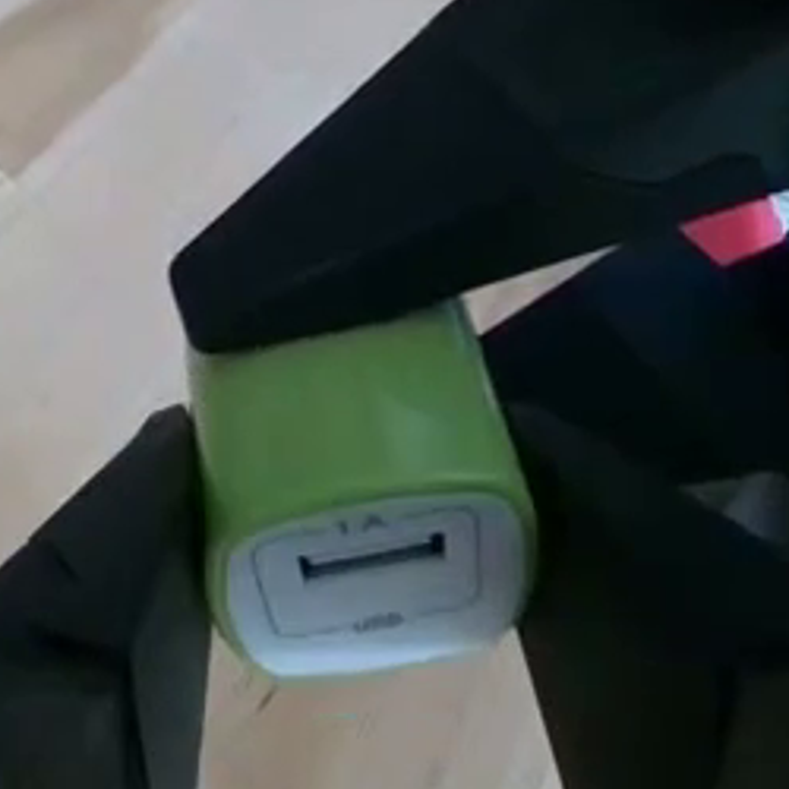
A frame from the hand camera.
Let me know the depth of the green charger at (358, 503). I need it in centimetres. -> 8.0
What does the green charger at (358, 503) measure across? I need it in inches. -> 1.0
